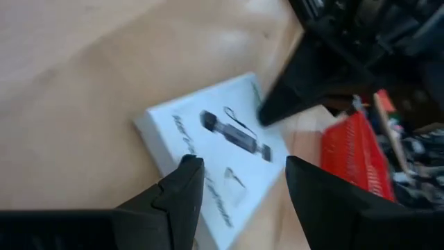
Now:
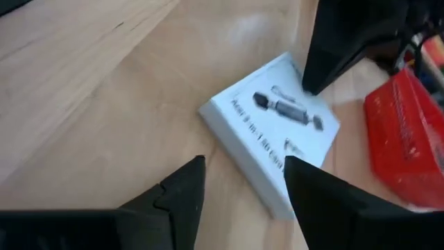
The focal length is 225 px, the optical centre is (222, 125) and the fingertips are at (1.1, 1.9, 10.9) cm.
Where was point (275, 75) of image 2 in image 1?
[231, 95]
